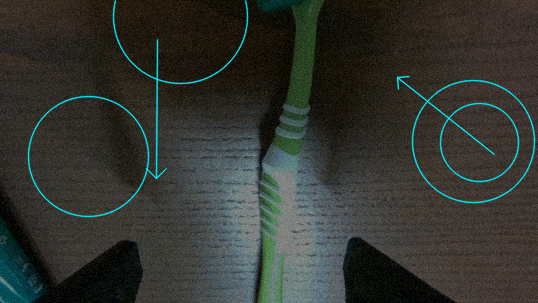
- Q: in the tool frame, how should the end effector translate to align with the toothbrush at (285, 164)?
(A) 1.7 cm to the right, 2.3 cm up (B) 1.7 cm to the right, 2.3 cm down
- A
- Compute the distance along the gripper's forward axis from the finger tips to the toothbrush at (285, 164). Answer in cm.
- 1.6 cm
